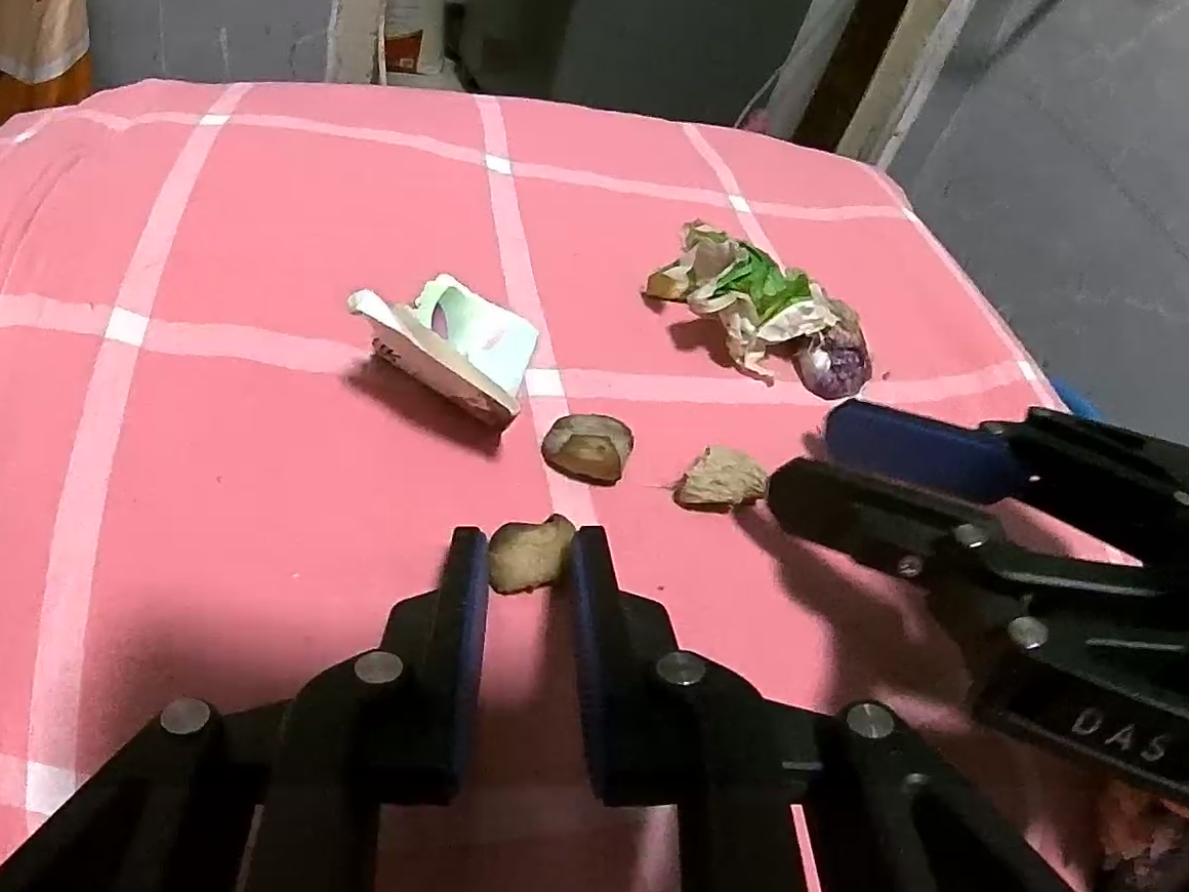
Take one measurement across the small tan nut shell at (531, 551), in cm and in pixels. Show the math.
Physical size ≈ 1.4 cm
Edges: (526, 522), (538, 587)
Size in pixels = sqrt((538 - 526)^2 + (587 - 522)^2) = 66 px
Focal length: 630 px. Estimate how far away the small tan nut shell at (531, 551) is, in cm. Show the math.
Depth = focal length * physical size / size in pixels = 630 * 1.4 / 66 = 13.4 cm
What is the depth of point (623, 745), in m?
0.07
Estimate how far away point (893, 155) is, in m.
0.78
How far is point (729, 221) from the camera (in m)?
0.24
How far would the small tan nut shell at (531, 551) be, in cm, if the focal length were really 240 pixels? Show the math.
Depth = focal length * physical size / size in pixels = 240 * 1.4 / 66 = 5.1 cm
